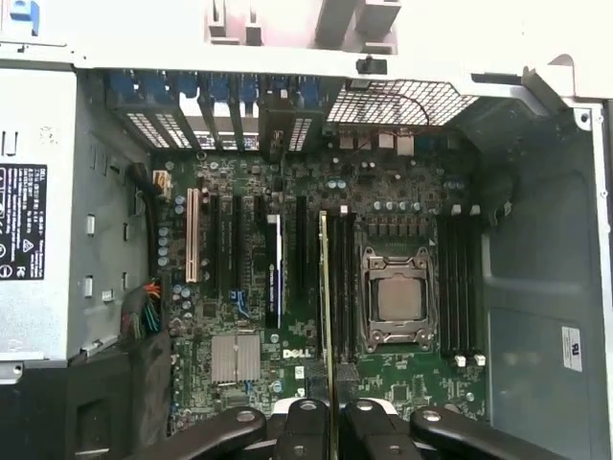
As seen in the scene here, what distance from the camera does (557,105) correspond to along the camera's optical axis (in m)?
0.253

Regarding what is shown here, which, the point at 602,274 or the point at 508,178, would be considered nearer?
the point at 602,274

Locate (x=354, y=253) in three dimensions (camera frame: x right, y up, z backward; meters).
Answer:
(0.049, -0.018, -0.374)

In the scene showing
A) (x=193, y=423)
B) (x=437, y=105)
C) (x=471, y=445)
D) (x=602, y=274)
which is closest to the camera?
(x=471, y=445)

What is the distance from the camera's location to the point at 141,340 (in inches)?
10.69

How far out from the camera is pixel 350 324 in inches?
14.44

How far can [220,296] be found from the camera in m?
0.359

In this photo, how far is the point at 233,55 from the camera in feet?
0.726

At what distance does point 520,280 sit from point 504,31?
294 mm

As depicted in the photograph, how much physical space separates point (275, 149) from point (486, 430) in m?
0.271

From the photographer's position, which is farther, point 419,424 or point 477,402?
point 477,402

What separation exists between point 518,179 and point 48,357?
1.230 ft

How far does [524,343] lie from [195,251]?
302 mm

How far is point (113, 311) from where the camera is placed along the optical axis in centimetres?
27.1

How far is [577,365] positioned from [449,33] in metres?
0.358

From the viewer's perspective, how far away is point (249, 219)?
0.367 meters

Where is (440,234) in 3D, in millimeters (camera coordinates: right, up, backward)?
(138, 1, -387)

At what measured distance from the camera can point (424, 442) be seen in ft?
0.348

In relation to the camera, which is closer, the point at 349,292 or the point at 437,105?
the point at 437,105

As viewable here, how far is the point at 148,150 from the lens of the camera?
350mm

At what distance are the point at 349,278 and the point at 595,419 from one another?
0.209 m

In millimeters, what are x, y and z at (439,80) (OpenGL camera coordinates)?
(84, 97, -237)

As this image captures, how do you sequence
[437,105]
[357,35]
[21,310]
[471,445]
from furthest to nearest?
1. [357,35]
2. [437,105]
3. [21,310]
4. [471,445]
